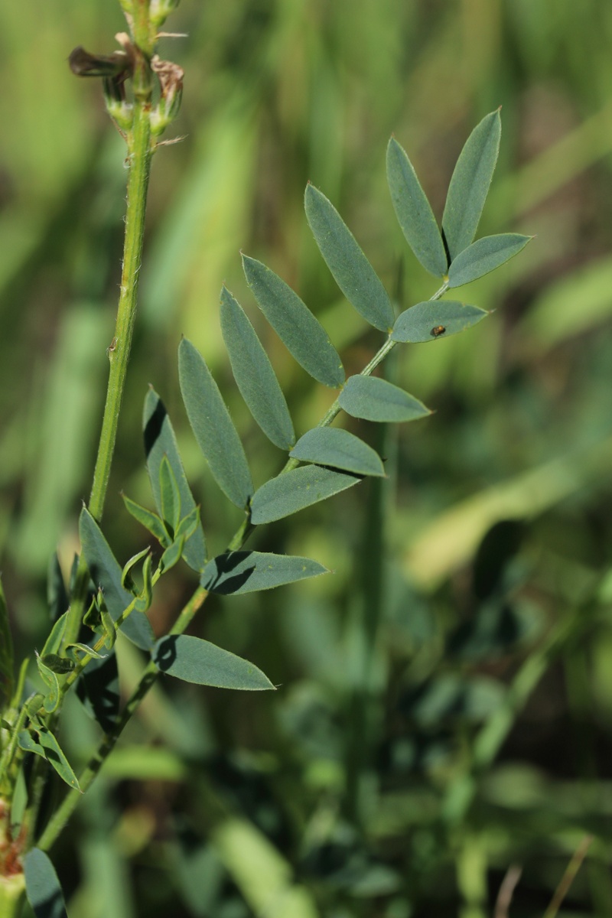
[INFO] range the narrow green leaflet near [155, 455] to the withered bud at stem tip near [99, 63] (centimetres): 5.4
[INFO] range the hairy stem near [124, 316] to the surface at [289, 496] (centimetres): 3.6
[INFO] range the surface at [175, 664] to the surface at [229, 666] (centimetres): 0.9
